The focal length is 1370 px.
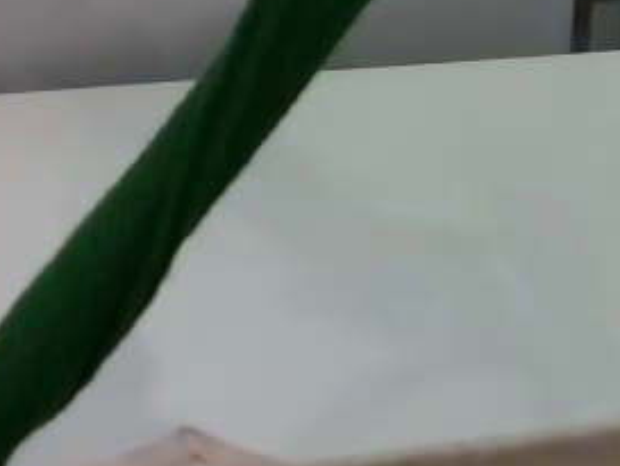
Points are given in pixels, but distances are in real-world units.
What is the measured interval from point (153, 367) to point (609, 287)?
0.181m

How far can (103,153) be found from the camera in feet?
2.105

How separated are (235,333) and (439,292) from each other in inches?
3.27

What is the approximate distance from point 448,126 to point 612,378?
0.667 ft

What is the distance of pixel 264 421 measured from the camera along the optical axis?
1.557 ft

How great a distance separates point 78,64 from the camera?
2.402 ft

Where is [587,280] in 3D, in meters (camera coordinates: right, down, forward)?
(0.111, 0.019, 0.546)

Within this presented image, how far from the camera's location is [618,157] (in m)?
0.634

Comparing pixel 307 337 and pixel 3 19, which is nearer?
pixel 307 337

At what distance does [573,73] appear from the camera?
712mm

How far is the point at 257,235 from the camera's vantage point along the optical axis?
1.897 ft

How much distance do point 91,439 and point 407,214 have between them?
18.4cm

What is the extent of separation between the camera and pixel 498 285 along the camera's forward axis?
0.544m

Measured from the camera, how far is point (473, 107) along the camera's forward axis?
2.228 ft

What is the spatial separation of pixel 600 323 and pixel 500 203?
9.4cm

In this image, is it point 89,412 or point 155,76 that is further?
point 155,76

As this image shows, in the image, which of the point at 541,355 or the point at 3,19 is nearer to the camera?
the point at 541,355

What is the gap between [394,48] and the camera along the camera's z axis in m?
0.769

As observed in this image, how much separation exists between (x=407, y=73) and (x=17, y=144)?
7.97 inches

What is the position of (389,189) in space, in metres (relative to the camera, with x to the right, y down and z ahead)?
(0.035, -0.019, 0.611)

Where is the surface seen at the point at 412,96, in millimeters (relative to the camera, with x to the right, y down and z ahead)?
(52, -69, 690)
